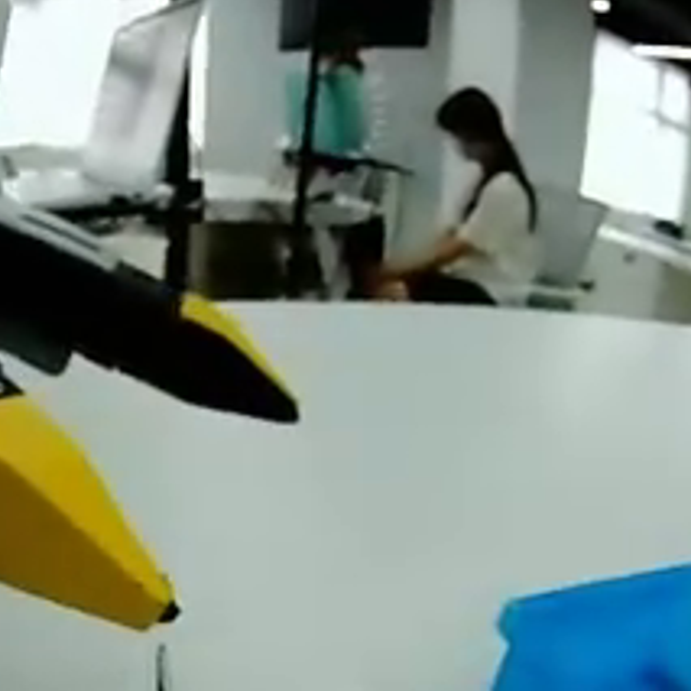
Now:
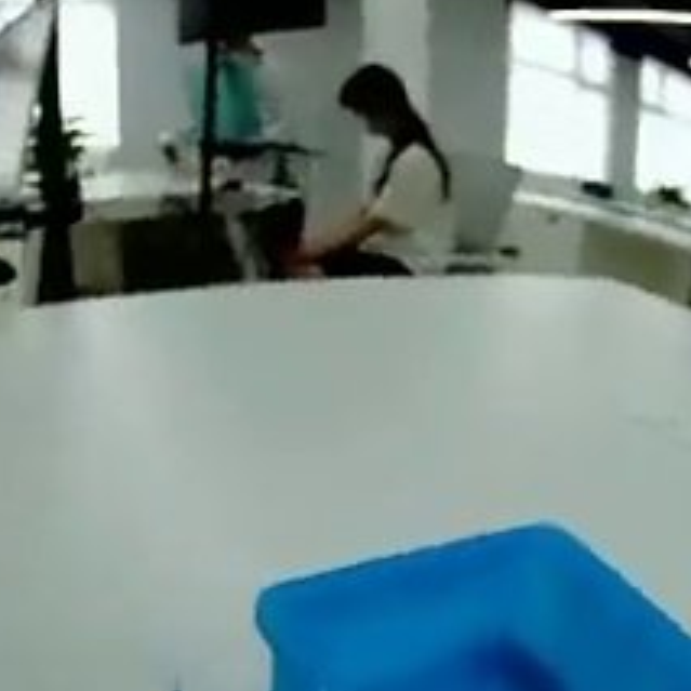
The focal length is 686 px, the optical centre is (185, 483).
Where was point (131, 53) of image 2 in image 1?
[223, 53]
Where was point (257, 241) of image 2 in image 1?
[346, 255]
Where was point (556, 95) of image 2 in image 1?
[636, 130]
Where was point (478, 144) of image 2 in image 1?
[561, 175]
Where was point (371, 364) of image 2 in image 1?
[499, 396]
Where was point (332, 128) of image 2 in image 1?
[418, 145]
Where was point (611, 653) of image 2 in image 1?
out of view
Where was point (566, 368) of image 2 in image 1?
[669, 415]
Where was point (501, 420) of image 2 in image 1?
[621, 461]
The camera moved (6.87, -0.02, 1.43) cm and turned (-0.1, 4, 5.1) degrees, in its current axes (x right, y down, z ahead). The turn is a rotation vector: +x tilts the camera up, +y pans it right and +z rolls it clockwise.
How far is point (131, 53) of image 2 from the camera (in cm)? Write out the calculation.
Same point in image 1: (223, 53)
Lens distortion: too large to triangulate
Depth: about 374.8 cm
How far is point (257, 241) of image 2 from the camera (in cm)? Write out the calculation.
Same point in image 1: (346, 255)
Lens distortion: too large to triangulate
Depth: about 224.1 cm
